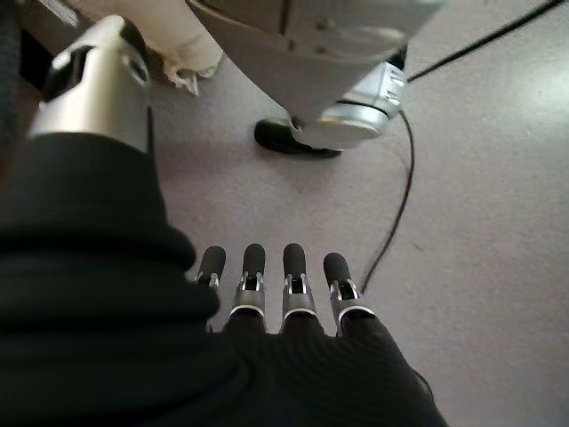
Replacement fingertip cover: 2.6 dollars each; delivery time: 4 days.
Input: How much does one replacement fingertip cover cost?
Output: One replacement fingertip cover costs 2.6 dollars.
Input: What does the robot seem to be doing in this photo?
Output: It seems to be holding its hand open above the floor, without gripping anything.
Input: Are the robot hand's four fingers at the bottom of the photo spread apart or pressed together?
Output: The four fingers are spread apart with gaps between them.
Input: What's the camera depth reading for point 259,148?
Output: 57.5 cm
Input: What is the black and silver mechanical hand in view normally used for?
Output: Grasping and handling objects
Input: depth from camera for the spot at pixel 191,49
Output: 51.2 cm
